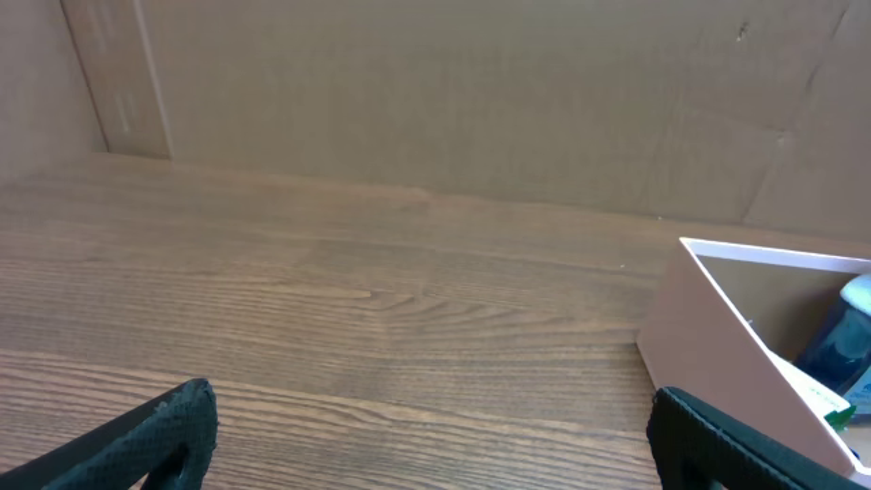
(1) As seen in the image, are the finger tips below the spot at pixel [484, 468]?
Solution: no
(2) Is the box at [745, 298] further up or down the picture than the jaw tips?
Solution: up
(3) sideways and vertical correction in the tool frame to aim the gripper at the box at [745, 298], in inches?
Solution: right by 9.5 in / down by 4.5 in
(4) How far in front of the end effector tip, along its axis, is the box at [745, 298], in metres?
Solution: approximately 0.220 m
